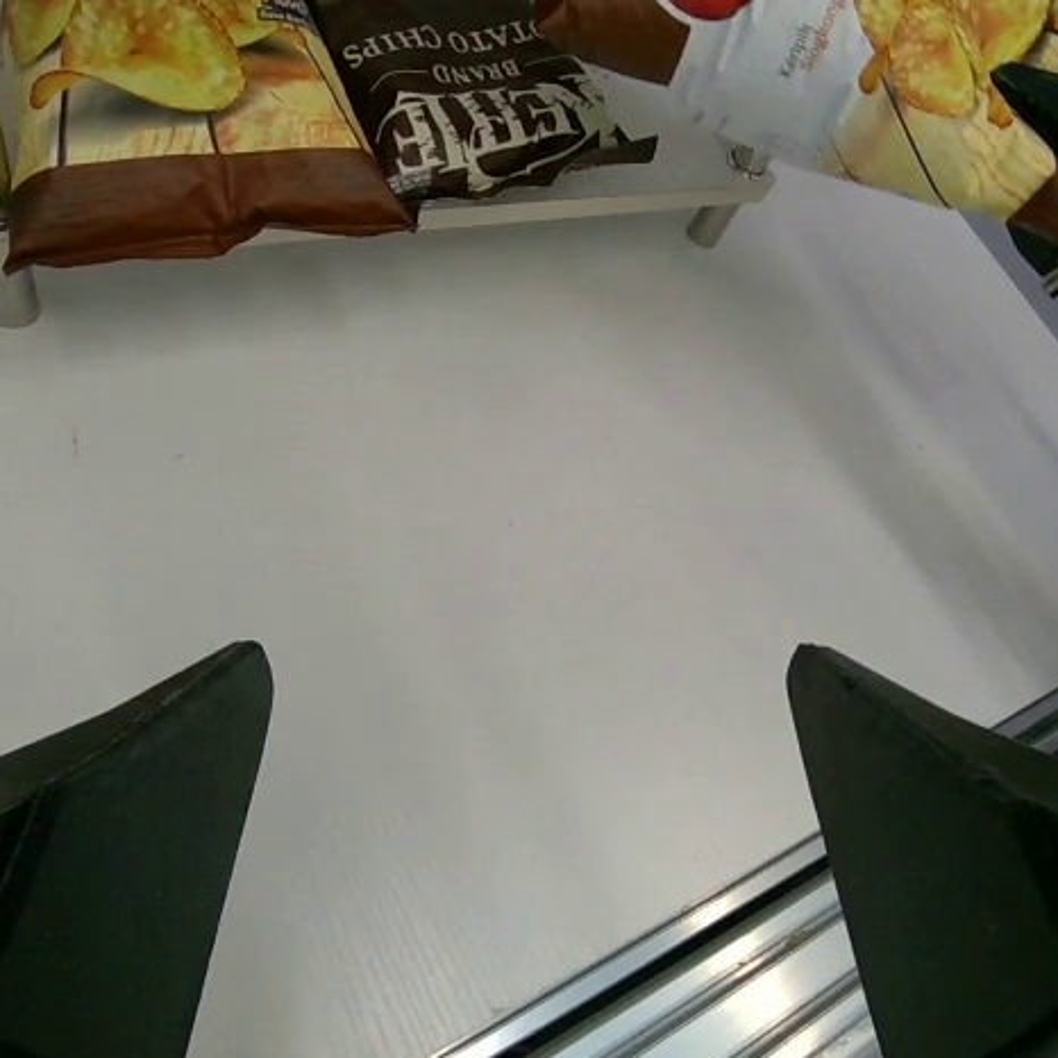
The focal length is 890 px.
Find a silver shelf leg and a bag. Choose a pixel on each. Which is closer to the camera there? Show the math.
Silver shelf leg: pixel (709, 225), depth ~ 64.1 cm
Bag: pixel (189, 126), depth ~ 38.1 cm
Compare the depths: 38.1 < 64.1
Answer: bag
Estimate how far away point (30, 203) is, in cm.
36.2
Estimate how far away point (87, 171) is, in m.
0.364
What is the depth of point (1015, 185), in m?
0.390
